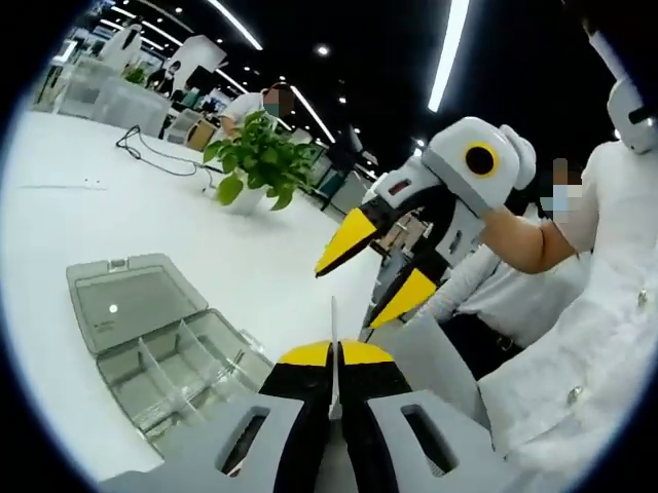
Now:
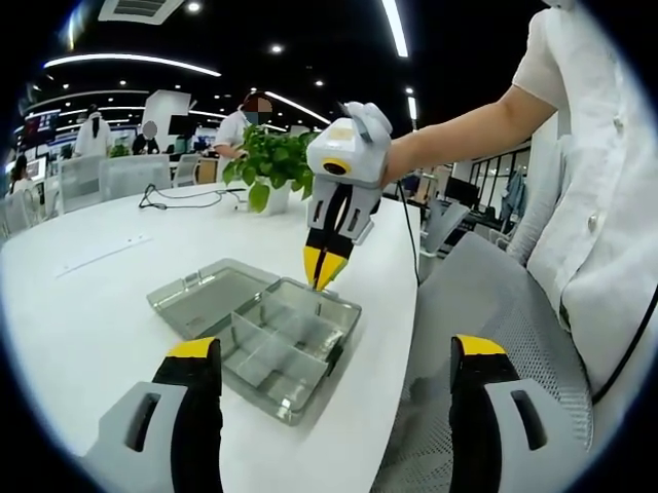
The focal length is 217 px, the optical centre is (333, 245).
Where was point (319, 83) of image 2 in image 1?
[342, 100]
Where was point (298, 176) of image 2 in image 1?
[277, 185]
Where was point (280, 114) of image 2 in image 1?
[293, 112]
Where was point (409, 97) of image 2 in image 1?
[417, 148]
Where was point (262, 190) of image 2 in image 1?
[235, 184]
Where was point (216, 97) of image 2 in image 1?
[246, 68]
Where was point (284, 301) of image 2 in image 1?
[204, 336]
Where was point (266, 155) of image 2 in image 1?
[256, 150]
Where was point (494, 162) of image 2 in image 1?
hidden
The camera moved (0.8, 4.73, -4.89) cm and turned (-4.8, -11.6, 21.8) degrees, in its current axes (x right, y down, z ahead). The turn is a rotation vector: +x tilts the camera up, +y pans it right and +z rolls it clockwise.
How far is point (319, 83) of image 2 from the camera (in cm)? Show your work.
Match in image 1: (342, 100)
Lens distortion: too large to triangulate
Estimated depth ≈ 363.3 cm
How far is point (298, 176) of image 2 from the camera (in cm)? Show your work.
Match in image 1: (277, 185)
Lens distortion: small
Without the rotation = (277, 185) rotated by (4.8, 11.6, -21.8) degrees = (299, 185)
Disparity in y = 185 − 176 = 9 px, too small to triangulate
Estimated depth ≈ 66.3 cm
